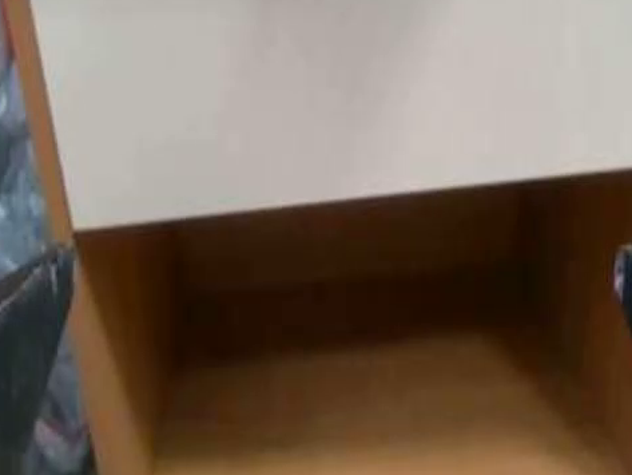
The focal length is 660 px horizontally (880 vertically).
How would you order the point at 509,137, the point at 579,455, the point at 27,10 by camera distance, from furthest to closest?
the point at 579,455, the point at 509,137, the point at 27,10

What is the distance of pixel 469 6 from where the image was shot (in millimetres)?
330

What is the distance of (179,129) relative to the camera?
0.341 metres

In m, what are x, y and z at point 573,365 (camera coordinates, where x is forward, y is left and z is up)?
(0.591, -0.229, -0.086)

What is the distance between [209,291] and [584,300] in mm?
381

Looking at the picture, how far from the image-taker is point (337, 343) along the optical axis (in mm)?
648

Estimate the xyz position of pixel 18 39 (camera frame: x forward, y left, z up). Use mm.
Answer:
(317, 148, 74)

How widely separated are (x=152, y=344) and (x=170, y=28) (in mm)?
285

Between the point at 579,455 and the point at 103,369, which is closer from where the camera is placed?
the point at 103,369

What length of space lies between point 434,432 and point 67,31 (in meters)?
0.379

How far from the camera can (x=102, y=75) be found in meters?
0.327

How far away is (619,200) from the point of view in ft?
1.624

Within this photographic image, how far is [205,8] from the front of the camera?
319 mm

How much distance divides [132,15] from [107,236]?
0.147 metres

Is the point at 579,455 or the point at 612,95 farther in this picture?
the point at 579,455

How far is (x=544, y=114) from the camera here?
0.356 m

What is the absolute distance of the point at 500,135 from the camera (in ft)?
1.176

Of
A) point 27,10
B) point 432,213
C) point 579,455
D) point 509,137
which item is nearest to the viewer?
point 27,10

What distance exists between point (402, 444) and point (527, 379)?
130 mm

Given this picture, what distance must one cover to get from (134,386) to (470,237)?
39.6cm

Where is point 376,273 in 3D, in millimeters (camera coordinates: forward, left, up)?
(731, -66, -30)

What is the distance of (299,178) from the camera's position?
1.175ft

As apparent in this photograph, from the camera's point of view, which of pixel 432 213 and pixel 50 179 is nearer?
pixel 50 179
